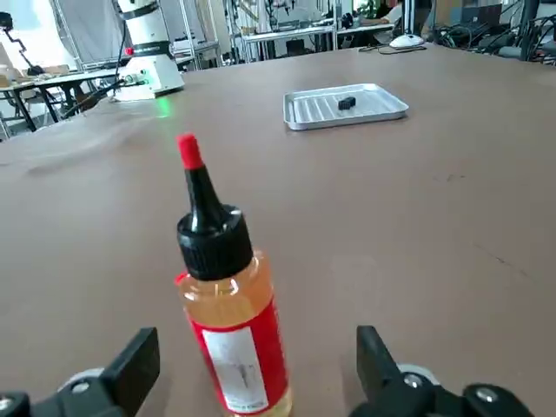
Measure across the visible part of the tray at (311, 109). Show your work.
Physical size ~ 20.0 cm
Opposite edges: (284, 112), (398, 98)
Size in the image = sqrt((398 - 284)**2 + (112 - 98)**2) = 115 px
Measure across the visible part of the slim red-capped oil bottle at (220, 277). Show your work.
Physical size ~ 3.2 cm
Opposite edges: (177, 285), (269, 269)
Size in the image = sqrt((269 - 177)**2 + (285 - 269)**2) = 93 px
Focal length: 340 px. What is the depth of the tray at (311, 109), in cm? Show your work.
Distance from the camera = focal length * physical size / size in the image = 340 * 20.0 / 115 = 59.1 cm
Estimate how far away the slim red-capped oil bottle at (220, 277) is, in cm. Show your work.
Distance from the camera = focal length * physical size / size in the image = 340 * 3.2 / 93 = 11.7 cm
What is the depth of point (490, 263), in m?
0.22
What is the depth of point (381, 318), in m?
0.19
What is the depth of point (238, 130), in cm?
58.2
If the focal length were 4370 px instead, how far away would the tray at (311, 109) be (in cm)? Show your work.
Distance from the camera = focal length * physical size / size in the image = 4370 * 20.0 / 115 = 760.0 cm
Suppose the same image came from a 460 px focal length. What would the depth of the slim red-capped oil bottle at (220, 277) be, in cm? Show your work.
Distance from the camera = focal length * physical size / size in the image = 460 * 3.2 / 93 = 15.8 cm
